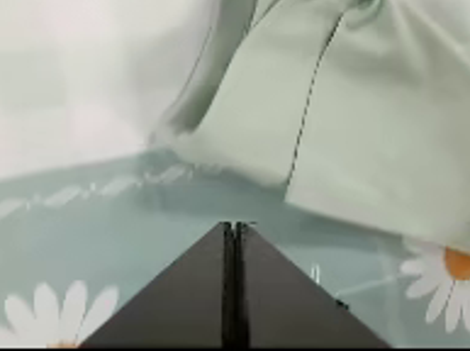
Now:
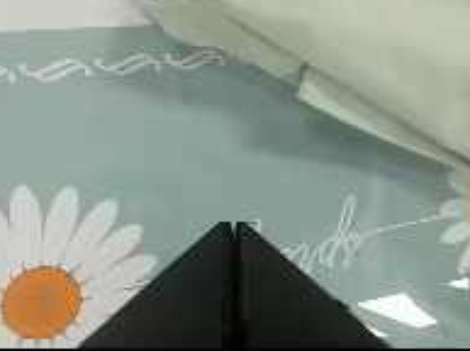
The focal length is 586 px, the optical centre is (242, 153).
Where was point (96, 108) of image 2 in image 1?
[94, 217]
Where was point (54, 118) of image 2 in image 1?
[63, 229]
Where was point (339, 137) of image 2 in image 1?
[299, 217]
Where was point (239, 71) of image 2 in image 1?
[207, 175]
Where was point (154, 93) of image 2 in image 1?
[139, 201]
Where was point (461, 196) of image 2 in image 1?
[417, 257]
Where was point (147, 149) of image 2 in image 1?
[137, 245]
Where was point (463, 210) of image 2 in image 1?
[423, 267]
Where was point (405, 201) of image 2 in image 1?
[366, 264]
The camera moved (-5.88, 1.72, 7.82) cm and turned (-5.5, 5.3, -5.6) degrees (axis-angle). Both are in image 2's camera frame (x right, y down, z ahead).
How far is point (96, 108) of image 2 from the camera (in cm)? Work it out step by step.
In image 1: (94, 217)
Lens distortion: small
Corrected for the turn = (94, 217) rotated by (5.5, -5.3, 5.6) degrees = (33, 144)
Disparity in x = 33 − 96 = -63 px
Pixels from centre = 33 − 242 = -209 px
Depth = (focal length × move right − pixels from centre × move ahead) / disparity = (586 × (-5.88) − (-209) × 7.82) / (-63) = (-3445.68 − (-1634.38)) / (-63) = -1811.3 / (-63) = 28.8 cm
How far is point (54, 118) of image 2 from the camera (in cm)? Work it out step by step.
In image 1: (63, 229)
Lens distortion: small
Corrected for the turn = (63, 229) rotated by (5.5, -5.3, 5.6) degrees = (-1, 153)
Disparity in x = -1 − 54 = -55 px
Pixels from centre = -1 − 242 = -243 px
Depth = (focal length × move right − pixels from centre × move ahead) / disparity = (586 × (-5.88) − (-243) × 7.82) / (-55) = (-3445.68 − (-1900.26)) / (-55) = -1545.42 / (-55) = 28.1 cm
